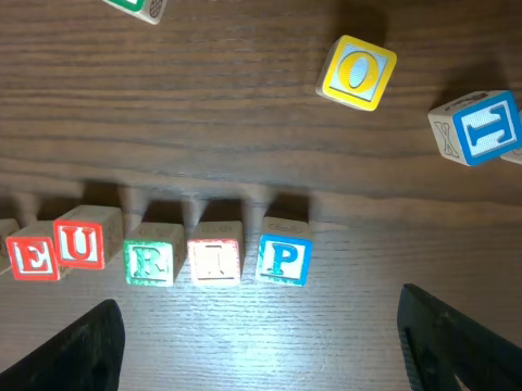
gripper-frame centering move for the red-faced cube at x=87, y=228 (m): left by 0.096, then down by 0.034
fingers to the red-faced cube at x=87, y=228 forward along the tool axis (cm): 10.8
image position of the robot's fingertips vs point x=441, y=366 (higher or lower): higher
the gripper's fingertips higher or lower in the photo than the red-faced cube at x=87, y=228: lower
